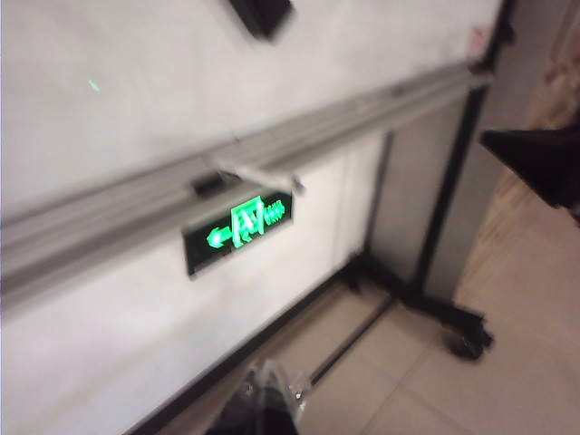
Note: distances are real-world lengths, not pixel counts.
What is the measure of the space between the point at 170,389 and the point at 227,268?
14.78 inches

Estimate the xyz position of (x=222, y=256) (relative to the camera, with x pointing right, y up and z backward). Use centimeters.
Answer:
(-19.7, -10.0, -107.3)

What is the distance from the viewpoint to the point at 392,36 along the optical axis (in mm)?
677

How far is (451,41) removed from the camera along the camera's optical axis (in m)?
0.855

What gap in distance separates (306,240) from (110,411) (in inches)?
27.31

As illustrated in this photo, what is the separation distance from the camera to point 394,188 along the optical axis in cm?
140.6

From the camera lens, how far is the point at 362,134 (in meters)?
0.649

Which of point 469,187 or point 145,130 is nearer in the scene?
point 145,130

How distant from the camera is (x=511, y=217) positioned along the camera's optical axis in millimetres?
1471

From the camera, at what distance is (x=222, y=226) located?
3.351 ft

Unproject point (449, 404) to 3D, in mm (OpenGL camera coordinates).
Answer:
(409, -500, -1111)

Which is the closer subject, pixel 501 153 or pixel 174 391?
pixel 501 153

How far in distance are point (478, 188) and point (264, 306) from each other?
73.1cm

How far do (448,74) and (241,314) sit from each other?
84.7cm

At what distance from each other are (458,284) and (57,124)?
125.5cm

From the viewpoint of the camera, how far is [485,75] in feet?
3.137

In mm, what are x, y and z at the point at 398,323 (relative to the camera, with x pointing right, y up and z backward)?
(341, -355, -1399)

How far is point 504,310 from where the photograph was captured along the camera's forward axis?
138.5cm

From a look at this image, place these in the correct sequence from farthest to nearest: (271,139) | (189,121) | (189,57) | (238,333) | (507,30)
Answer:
1. (238,333)
2. (507,30)
3. (271,139)
4. (189,121)
5. (189,57)

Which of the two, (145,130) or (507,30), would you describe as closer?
(145,130)

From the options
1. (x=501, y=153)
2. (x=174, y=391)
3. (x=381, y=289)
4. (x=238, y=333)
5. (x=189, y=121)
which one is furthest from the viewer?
(x=381, y=289)

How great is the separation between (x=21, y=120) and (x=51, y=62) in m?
0.050

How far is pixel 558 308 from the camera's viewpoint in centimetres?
140.3
